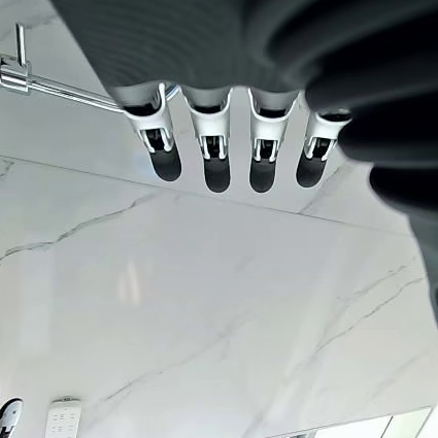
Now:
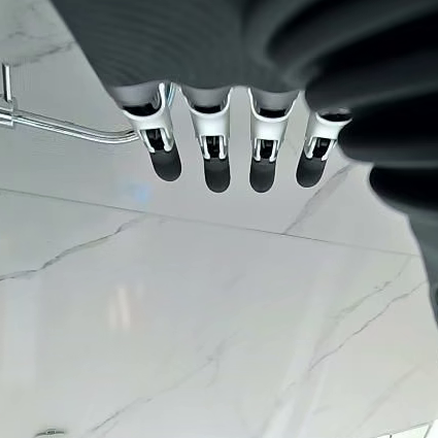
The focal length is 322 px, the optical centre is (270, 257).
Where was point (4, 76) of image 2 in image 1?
[18, 38]
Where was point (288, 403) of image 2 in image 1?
[295, 381]
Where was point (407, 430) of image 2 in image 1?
[409, 412]
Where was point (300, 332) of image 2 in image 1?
[311, 313]
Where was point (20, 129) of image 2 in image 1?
[35, 95]
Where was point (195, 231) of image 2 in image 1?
[210, 208]
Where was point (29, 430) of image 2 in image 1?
[47, 396]
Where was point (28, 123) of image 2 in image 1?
[42, 89]
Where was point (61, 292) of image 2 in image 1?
[76, 264]
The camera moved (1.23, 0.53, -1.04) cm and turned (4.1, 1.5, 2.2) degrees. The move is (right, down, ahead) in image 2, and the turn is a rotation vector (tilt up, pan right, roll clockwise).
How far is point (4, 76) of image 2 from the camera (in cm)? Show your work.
In image 1: (18, 38)
Lens distortion: small
With the camera's turn undone = (18, 38) rotated by (-4.1, -1.5, -2.2) degrees = (8, 76)
Shift in x = 8 - 4 = 4 px, too small to triangulate
Depth by eye ~ 40.6 cm
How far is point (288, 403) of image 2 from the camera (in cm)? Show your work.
In image 1: (295, 381)
Lens distortion: small
With the camera's turn undone = (295, 381) rotated by (-4.1, -1.5, -2.2) degrees = (292, 407)
Shift in x = 292 - 288 = 4 px, too small to triangulate
Depth by eye ~ 85.6 cm
